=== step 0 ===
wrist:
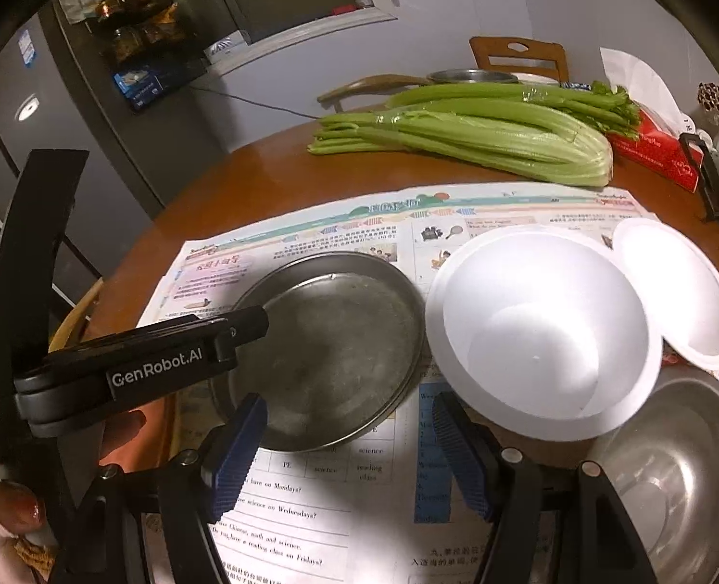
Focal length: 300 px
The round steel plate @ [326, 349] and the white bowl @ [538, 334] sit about one hundred thirty millimetres from each other.
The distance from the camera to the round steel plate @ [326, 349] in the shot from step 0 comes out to one hundred eighty-one millimetres.
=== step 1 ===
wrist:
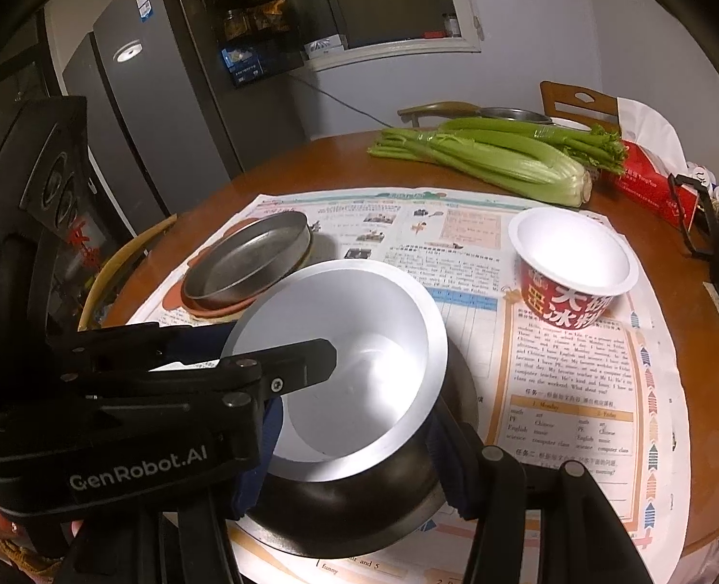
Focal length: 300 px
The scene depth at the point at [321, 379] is one hundred twenty millimetres.
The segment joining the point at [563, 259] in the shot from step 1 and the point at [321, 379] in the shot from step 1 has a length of two hundred twenty-nine millimetres.
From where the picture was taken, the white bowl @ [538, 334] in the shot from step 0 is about one hundred forty-eight millimetres away.
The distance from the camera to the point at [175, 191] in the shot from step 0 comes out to eight hundred fifty-nine millimetres.
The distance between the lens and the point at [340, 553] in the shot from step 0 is ninety-nine millimetres.
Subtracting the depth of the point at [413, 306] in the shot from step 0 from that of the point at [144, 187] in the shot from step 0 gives five hundred twenty-five millimetres.
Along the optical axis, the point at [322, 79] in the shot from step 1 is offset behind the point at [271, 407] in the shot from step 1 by one thousand eighty-nine millimetres.
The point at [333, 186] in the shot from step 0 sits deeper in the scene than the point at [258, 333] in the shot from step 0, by one hundred sixty-one millimetres.
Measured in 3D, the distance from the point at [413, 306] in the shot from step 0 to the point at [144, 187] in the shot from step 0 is nine hundred forty-two millimetres.
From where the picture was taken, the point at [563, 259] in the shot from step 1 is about two hundred fifteen millimetres away.
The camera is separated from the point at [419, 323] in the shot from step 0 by one hundred sixty-seven millimetres.
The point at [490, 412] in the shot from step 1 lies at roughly one hundred fifty-two millimetres from the camera.
